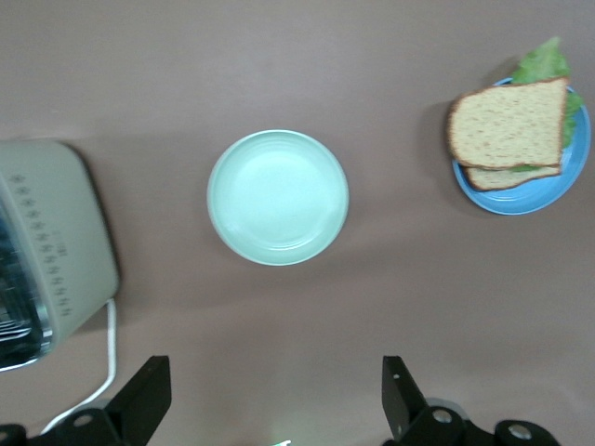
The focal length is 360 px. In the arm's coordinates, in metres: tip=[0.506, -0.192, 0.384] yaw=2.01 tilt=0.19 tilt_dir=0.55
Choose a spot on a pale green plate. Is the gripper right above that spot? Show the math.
Pale green plate: at (277, 195)
Spot straight below the gripper: (287, 197)
Error right in the picture ≈ -0.015 m
Error up in the picture ≈ 0.003 m
Picture right, in the arm's axes = (cos(yaw), sin(yaw)) = (cos(2.01), sin(2.01)) = (-0.425, 0.905)
Picture up, in the arm's axes = (-sin(yaw), cos(yaw)) = (-0.905, -0.425)
Move = error right × picture right + error up × picture up = -0.015 × (-0.425, 0.905) + 0.003 × (-0.905, -0.425) = (0.004, -0.015) m
Goal = tip + move = (0.506, -0.192) + (0.004, -0.015) = (0.510, -0.207) m
Distance to move = √(0.004² + (-0.015)²) = 0.016 m
Lined up (within 0.02 m)? 0.016 < 0.02, so yes
